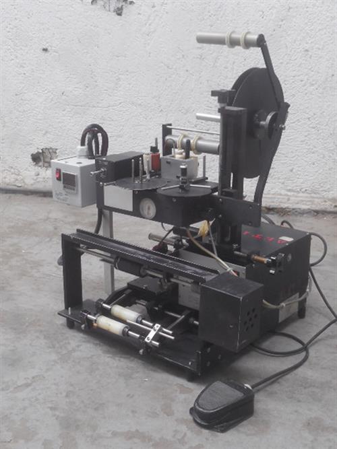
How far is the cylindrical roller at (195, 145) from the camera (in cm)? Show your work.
Opposite edges: (164, 140), (219, 149)
Real size: about 14.2 cm
Apparent size = sqrt((219 - 164)^2 + (149 - 140)^2) = 56 px
Focal length: about 660 px
Depth = focal length * real size / apparent size = 660 * 14.2 / 56 = 167.4 cm
